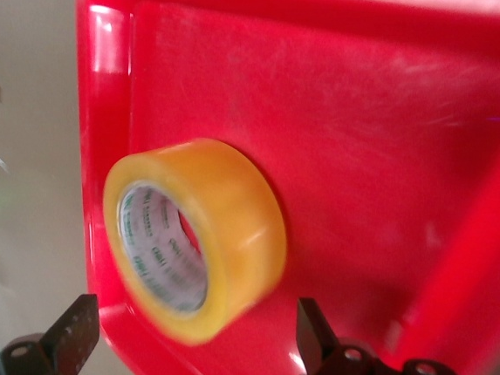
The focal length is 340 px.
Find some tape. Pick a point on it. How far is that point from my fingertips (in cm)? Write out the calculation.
Where the fingertips would meet: pixel (200, 304), depth ≈ 16.4 cm
Tape: pixel (190, 289), depth ≈ 21.8 cm
Forward = object depth - fingertip depth = 21.8 - 16.4 = 5.4 cm
Right of the fingertips ≈ -1.0 cm
Down from the fingertips ≈ 1.0 cm
Straight-line distance = sqrt(forward^2 + right^2 + down^2) = sqrt(5.4^2 + (-1.0)^2 + 1.0^2) = 5.6 cm
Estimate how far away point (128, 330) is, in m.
0.33
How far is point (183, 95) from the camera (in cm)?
21.8
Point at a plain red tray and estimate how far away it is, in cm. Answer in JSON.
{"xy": [353, 82], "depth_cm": 15.0}
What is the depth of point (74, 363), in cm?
12.6
